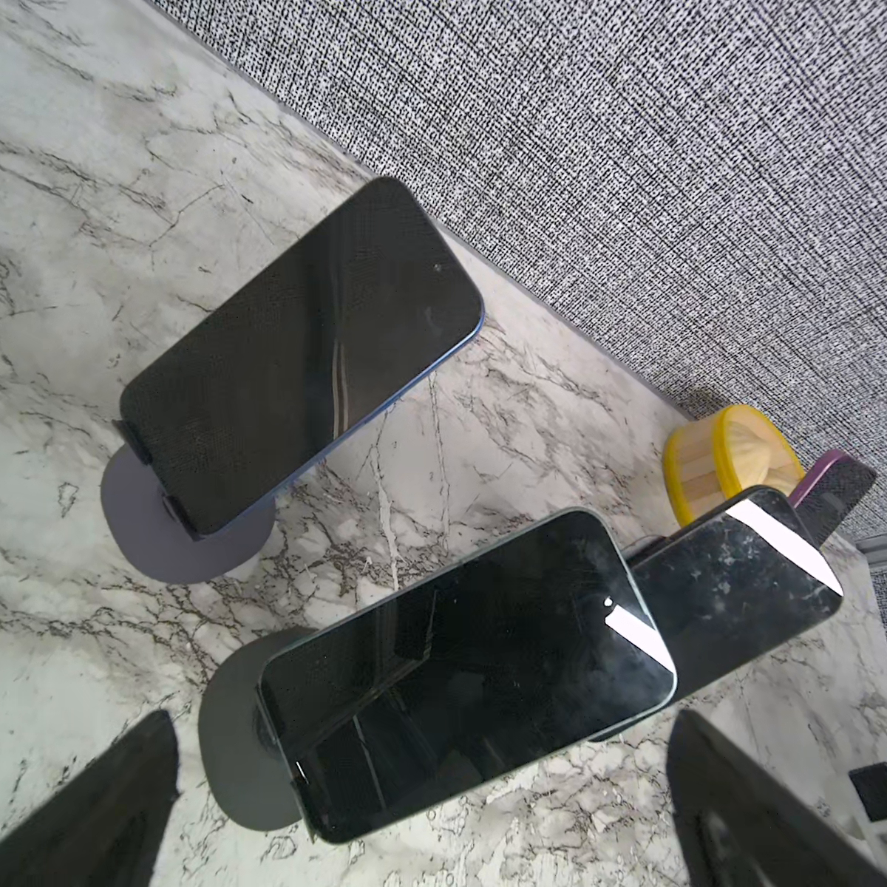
With respect to the fingers, the blue-edged phone at pixel (357, 312) is located on the left.
With respect to the gripper tips, the lateral displacement of the dark grey stand at pixel (179, 559) is 12 cm to the left.
In the gripper frame, the vertical correction needed to align with the blue-edged phone at pixel (357, 312) is 5 cm up.
